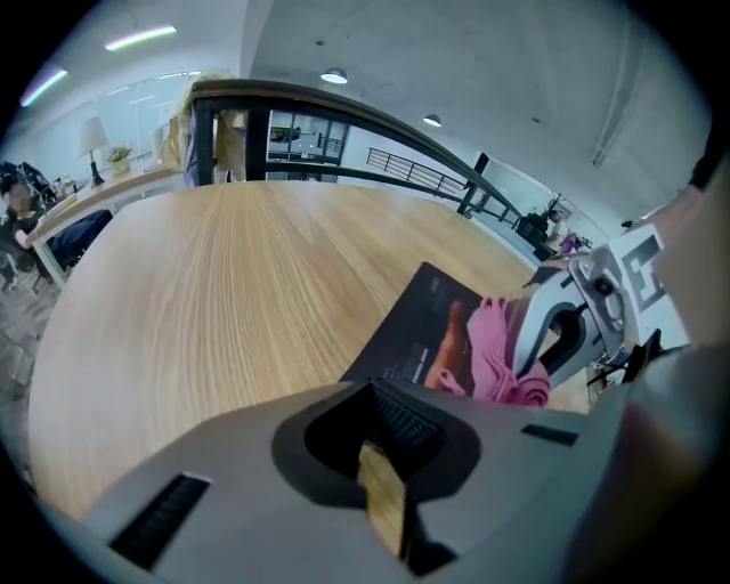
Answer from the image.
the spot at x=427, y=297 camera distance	7.7 inches.
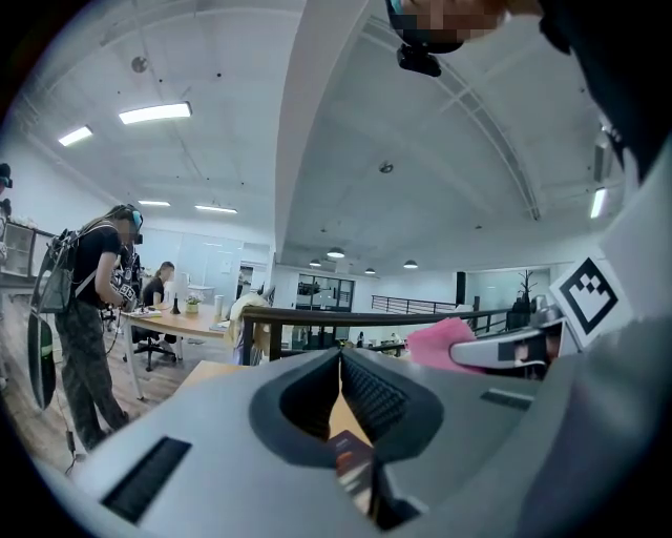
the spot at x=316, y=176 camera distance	116.4 inches.
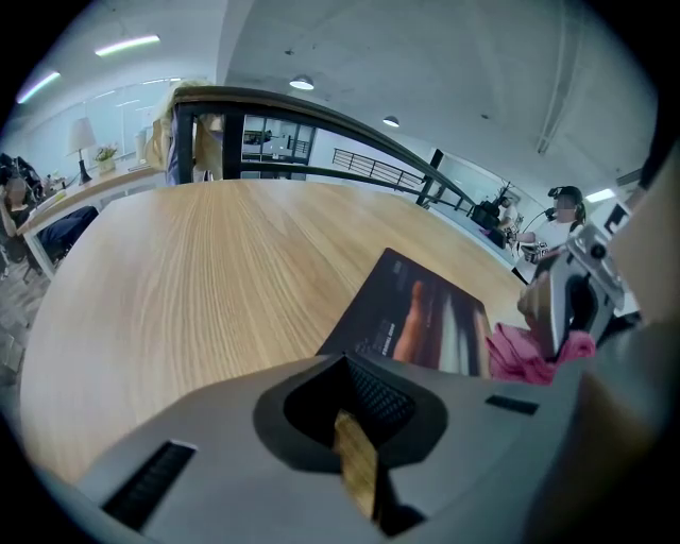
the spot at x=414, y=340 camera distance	5.6 inches.
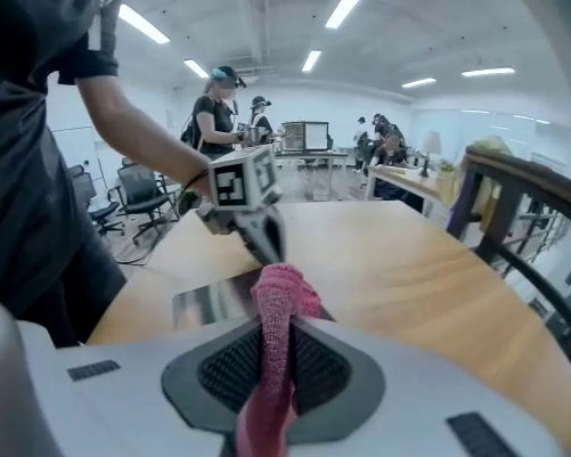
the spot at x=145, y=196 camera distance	73.1 inches.
